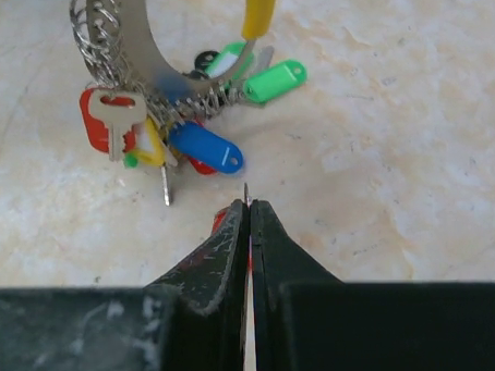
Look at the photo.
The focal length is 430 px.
real length of the green tag near (282,77), in meters? No need to be exact. Number only.
0.05
How far would I have to move to get from the red-tagged key near (96,130) to the green tag near (282,77) in a straight line, in meters? No need to be exact. Number only.
0.14
In this image, which is closer: the blue tag near (191,138) or the green tag near (282,77)?
blue tag
